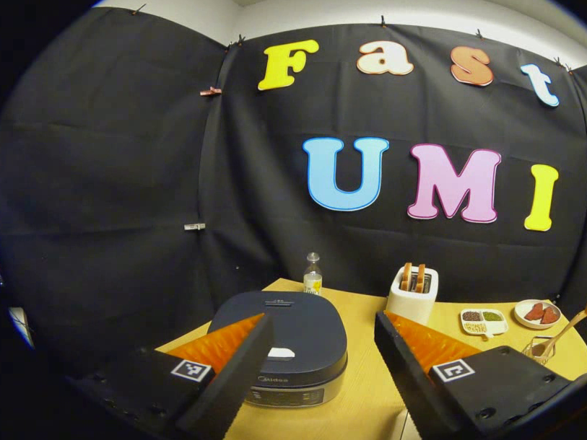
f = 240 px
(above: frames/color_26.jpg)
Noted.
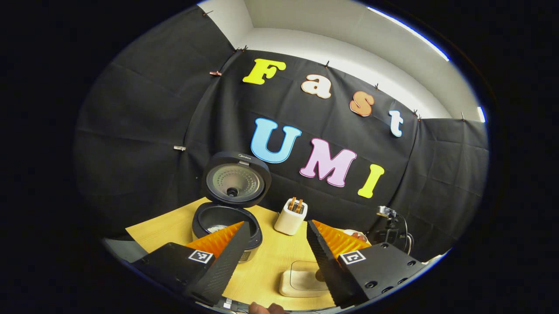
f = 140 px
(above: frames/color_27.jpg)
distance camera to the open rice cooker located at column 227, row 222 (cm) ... 47.5
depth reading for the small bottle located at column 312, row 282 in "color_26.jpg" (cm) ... 78.0
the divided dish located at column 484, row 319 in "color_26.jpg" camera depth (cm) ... 48.7
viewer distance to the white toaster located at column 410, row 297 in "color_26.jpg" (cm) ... 50.2
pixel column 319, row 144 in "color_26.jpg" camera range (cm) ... 88.8
